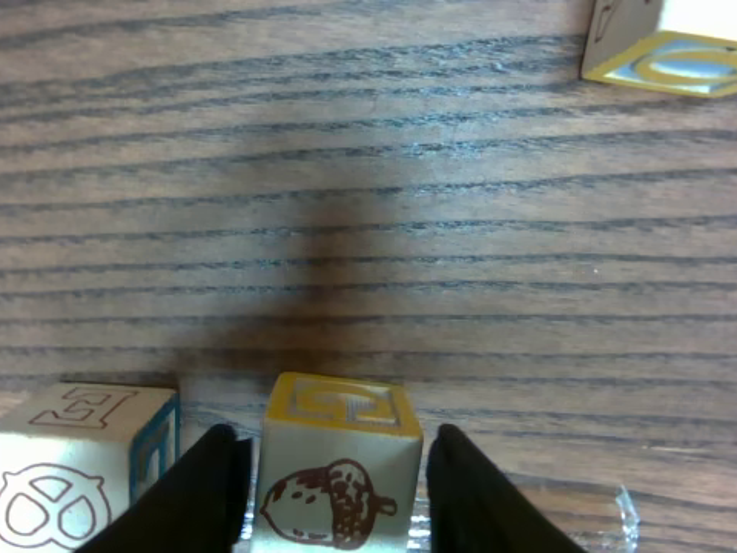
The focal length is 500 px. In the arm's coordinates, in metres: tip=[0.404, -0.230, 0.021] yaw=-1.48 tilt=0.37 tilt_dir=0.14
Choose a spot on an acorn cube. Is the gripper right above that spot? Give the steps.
Acorn cube: at (340, 489)
Where the gripper would land: (317, 454)
Gap right in the picture ≈ 0.004 m
Gap up in the picture ≈ -0.002 m
Picture right, in the arm's axes = (cos(yaw), sin(yaw)) = (cos(-1.48), sin(-1.48)) = (0.091, -0.996)
Picture up, in the arm's axes = (-sin(yaw), cos(yaw)) = (0.996, 0.091)
Move = gap right * picture right + gap up * picture up = 0.004 * (0.091, -0.996) + (-0.002) * (0.996, 0.091) = (-0.002, -0.004) m
New position = tip + move = (0.404, -0.230) + (-0.002, -0.004) = (0.402, -0.234) m
Length of the move = sqrt((-0.002)^2 + (-0.004)^2) = 0.004 m
Lined up (within 0.02 m)? 0.004 < 0.02, so yes
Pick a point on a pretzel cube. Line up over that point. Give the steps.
Pretzel cube: at (60, 480)
Where the gripper would land: (317, 454)
Gap right in the picture ≈ -0.049 m
Gap up in the picture ≈ -0.005 m
Picture right, in the arm's axes = (cos(yaw), sin(yaw)) = (cos(-1.48), sin(-1.48)) = (0.091, -0.996)
Picture up, in the arm's axes = (-sin(yaw), cos(yaw)) = (0.996, 0.091)
Move = gap right * picture right + gap up * picture up = -0.049 * (0.091, -0.996) + (-0.005) * (0.996, 0.091) = (-0.009, 0.048) m
New position = tip + move = (0.404, -0.230) + (-0.009, 0.048) = (0.395, -0.182) m
Length of the move = sqrt((-0.009)^2 + 0.048^2) = 0.049 m
Already lined up (within 0.02 m)? 0.049 >= 0.02, so no
